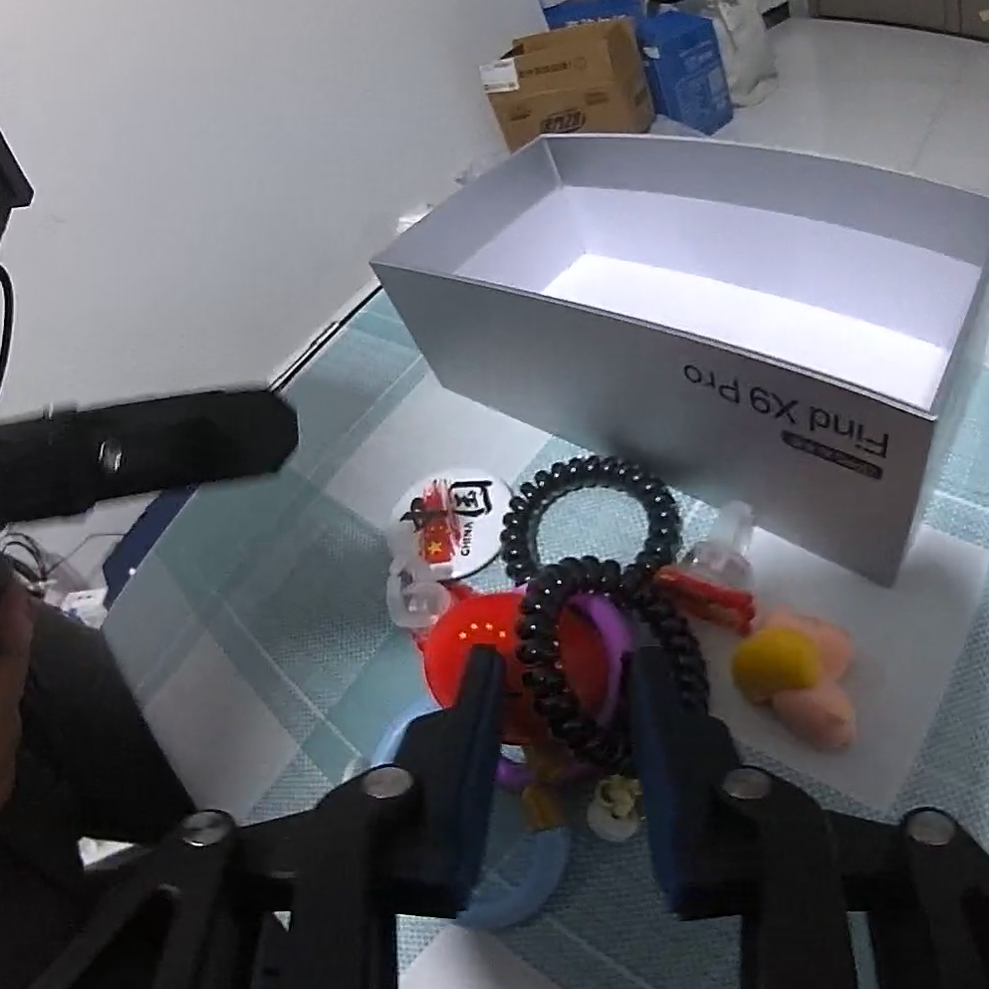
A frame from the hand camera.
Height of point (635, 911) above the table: 0.0 centimeters
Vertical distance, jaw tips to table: 2.3 centimeters
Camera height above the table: 14.4 centimeters
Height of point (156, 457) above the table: 9.9 centimeters
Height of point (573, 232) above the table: 1.5 centimeters
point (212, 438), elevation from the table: 9.2 centimeters
